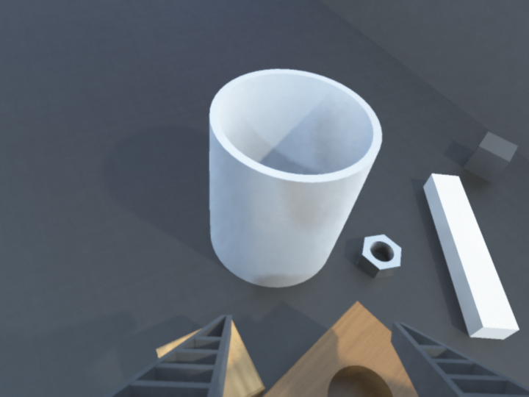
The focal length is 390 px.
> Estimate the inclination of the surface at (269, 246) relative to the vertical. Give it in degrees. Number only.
1
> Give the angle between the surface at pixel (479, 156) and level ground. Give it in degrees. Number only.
90
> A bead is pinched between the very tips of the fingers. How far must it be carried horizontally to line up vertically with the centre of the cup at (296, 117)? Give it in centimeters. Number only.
7.5
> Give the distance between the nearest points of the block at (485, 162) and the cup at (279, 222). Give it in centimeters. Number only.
11.3
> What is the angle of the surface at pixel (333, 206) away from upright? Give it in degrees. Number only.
0
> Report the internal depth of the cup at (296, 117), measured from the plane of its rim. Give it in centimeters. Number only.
7.5
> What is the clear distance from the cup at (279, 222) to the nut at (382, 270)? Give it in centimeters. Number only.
1.5
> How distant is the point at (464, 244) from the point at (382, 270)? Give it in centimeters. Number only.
5.0
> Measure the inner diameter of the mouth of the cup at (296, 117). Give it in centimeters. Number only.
6.1
